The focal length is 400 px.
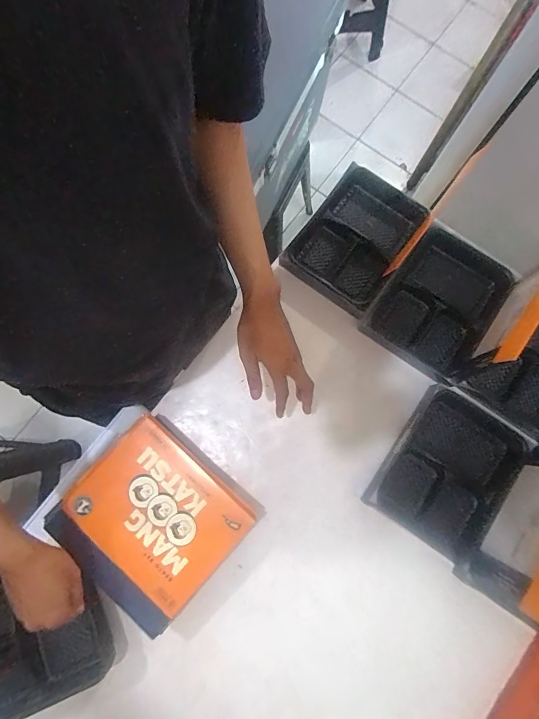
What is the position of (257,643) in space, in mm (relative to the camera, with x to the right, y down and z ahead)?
(-19, 425, 591)

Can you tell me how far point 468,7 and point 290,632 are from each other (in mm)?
2513

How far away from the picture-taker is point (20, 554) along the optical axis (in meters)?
0.45

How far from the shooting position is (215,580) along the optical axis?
1.981 ft

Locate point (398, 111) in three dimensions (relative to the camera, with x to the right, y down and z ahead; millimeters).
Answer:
(566, -1085, 1728)

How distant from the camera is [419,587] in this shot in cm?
58.8

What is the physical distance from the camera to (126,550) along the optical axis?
0.55 m

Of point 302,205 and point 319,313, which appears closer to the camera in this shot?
point 319,313

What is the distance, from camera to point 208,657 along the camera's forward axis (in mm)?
587

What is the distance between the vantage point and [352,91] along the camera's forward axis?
1.76 meters

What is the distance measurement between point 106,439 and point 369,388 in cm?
44.5

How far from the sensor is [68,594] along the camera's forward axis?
1.653 feet

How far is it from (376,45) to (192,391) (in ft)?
6.10

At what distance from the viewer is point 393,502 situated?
61.9cm

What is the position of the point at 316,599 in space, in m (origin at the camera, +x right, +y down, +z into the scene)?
(0.070, 0.359, 0.591)

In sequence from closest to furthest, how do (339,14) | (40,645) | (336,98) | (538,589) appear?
(538,589) < (40,645) < (339,14) < (336,98)

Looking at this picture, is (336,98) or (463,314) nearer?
(463,314)

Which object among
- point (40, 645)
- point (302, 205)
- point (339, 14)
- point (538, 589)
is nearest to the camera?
point (538, 589)

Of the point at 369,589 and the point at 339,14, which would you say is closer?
the point at 369,589

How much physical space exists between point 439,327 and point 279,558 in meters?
0.46

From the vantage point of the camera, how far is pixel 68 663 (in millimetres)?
568

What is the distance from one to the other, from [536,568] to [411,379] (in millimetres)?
293

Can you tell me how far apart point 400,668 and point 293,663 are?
0.499ft
